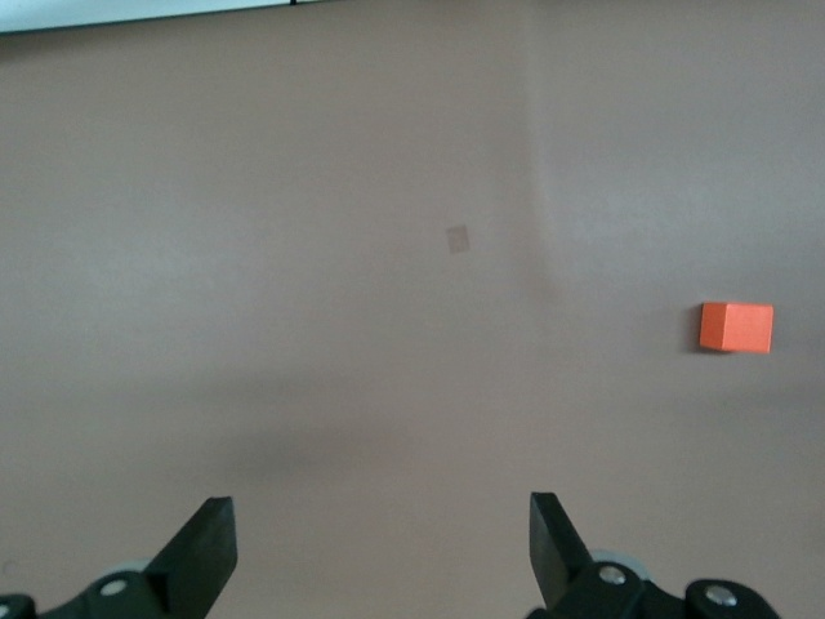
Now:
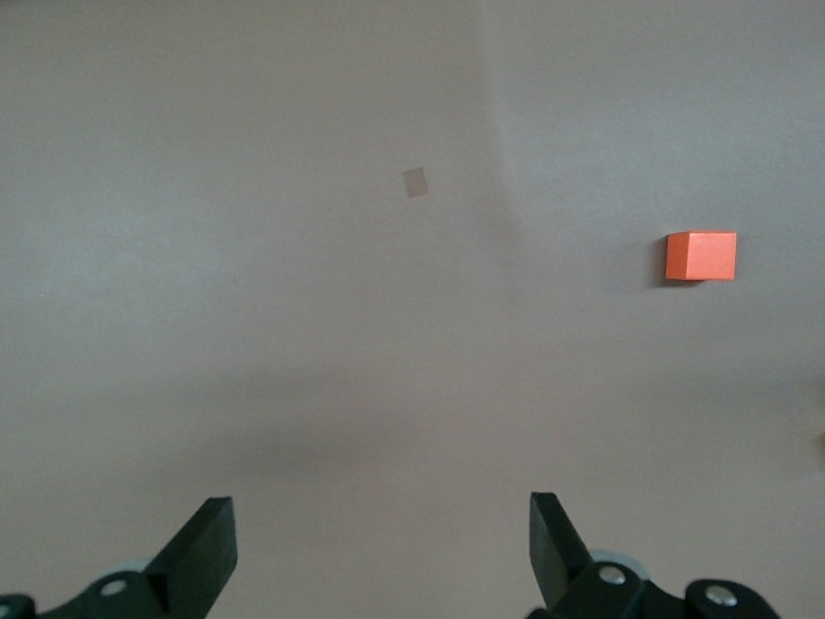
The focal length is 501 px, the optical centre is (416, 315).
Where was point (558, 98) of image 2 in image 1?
[602, 166]
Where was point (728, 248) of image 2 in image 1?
[765, 321]
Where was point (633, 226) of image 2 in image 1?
[670, 292]
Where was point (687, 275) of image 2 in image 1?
[723, 345]
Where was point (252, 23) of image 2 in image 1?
[309, 80]
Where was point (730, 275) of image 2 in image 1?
[765, 348]
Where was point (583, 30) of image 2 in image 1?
[628, 102]
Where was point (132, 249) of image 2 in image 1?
[177, 287]
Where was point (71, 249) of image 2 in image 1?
[119, 283]
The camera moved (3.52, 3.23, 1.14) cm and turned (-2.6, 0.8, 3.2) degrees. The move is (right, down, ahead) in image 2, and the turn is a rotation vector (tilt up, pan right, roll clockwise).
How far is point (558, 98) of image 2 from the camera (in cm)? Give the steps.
In image 1: (602, 166)
Lens distortion: small
Without the rotation = (602, 166) rotated by (2.6, -0.8, -3.2) degrees = (588, 132)
Parallax in y = 132 - 98 = 34 px
Pixels from centre = 132 - 315 = -183 px
Depth = (focal length * move down - pixels from centre * move ahead) / parallax = (501 * 3.23 - (-183) * 1.14) / 34 = (1618.23 - (-208.62)) / 34 = 1826.85 / 34 = 53.7 cm
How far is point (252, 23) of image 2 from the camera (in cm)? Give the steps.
In image 1: (309, 80)
Lens distortion: small
Without the rotation = (309, 80) rotated by (2.6, -0.8, -3.2) degrees = (285, 58)
Parallax in y = 58 - 23 = 35 px
Pixels from centre = 58 - 315 = -257 px
Depth = (focal length * move down - pixels from centre * move ahead) / parallax = (501 * 3.23 - (-257) * 1.14) / 35 = (1618.23 - (-292.98)) / 35 = 1911.21 / 35 = 54.6 cm
